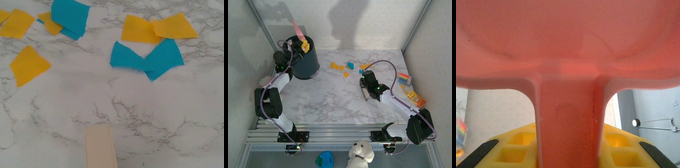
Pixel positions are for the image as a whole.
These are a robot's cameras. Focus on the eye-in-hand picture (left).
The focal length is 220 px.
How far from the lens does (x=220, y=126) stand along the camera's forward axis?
27.0 centimetres

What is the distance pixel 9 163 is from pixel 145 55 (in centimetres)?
22.2

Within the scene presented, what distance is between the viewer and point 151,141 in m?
0.257

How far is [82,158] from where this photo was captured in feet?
0.801

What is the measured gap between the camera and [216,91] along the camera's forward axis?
0.293 meters

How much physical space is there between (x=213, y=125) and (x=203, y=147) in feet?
0.107

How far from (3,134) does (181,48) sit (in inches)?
10.39

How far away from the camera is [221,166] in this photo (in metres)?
0.247

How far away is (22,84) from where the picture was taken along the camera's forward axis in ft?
0.933

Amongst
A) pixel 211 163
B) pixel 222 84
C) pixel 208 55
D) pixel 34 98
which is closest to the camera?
pixel 211 163

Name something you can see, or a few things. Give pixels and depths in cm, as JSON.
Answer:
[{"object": "paper scraps", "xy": [145, 57], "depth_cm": 31.3}]

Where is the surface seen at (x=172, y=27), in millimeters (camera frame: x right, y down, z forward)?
(92, -86, 339)

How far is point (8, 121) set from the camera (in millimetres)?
260

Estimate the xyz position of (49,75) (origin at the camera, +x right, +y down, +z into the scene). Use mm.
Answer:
(-83, -11, 293)

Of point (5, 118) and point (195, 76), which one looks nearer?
point (5, 118)

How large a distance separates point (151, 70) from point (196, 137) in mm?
104

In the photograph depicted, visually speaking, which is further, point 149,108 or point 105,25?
point 105,25

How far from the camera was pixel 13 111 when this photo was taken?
26.7 centimetres
